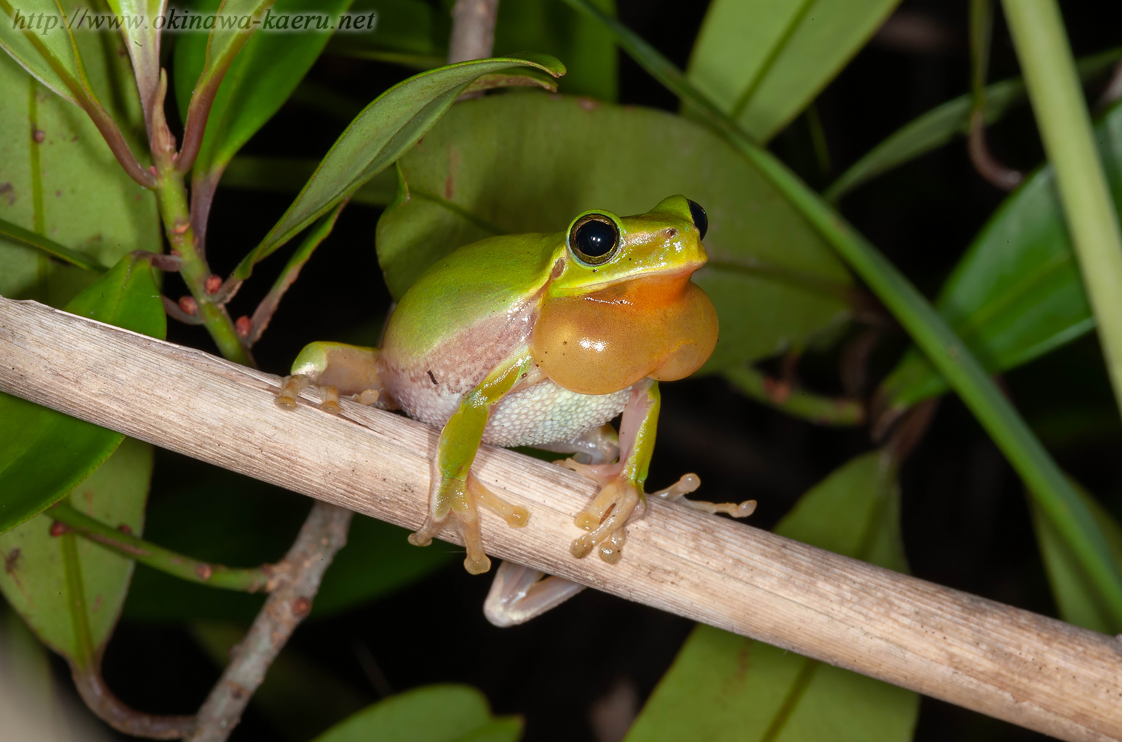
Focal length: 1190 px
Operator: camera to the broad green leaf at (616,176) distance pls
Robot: 124 mm
